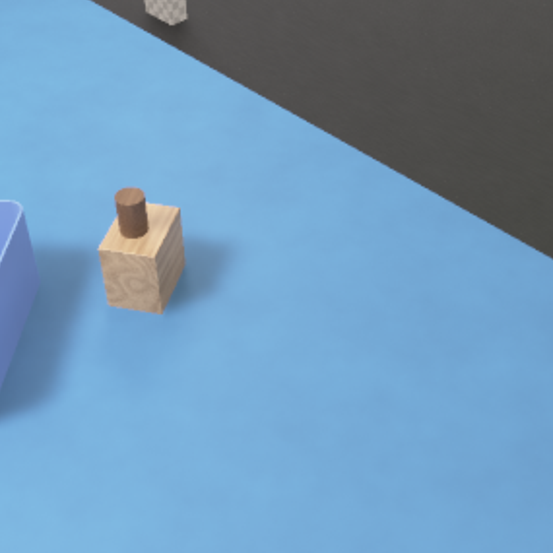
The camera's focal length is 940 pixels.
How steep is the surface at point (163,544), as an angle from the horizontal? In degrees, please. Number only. 0
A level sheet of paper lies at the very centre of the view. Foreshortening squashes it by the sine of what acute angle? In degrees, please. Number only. 42
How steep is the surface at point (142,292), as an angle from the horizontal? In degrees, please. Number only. 90
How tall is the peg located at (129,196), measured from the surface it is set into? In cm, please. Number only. 3.4
